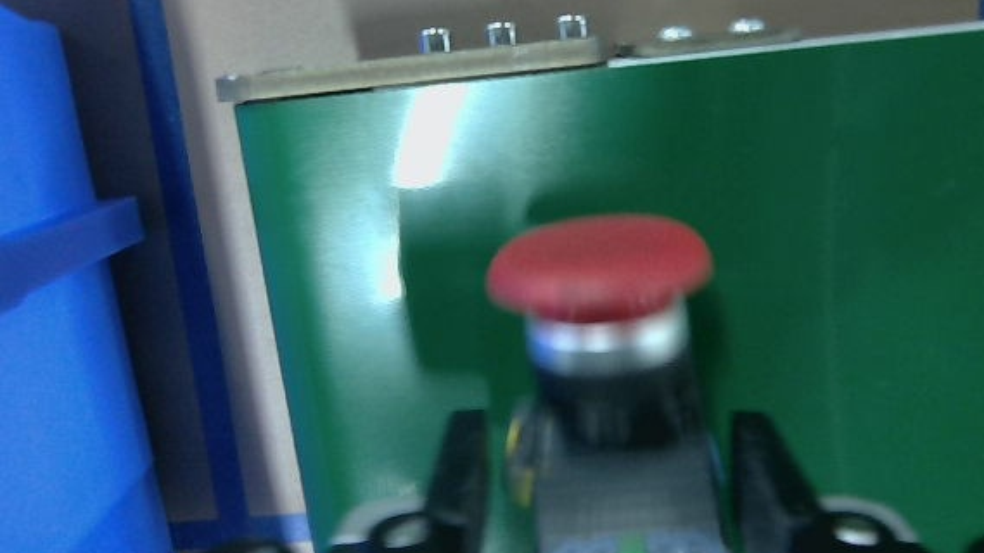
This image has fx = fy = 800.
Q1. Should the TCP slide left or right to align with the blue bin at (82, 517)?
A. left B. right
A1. A. left

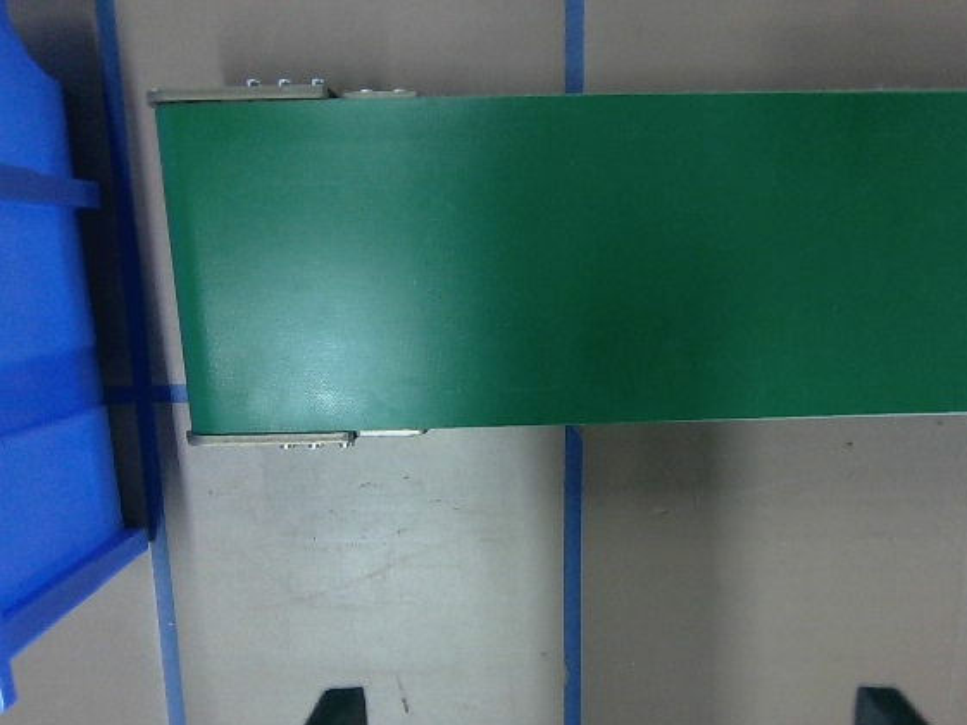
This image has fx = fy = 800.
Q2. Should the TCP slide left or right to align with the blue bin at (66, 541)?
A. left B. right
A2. A. left

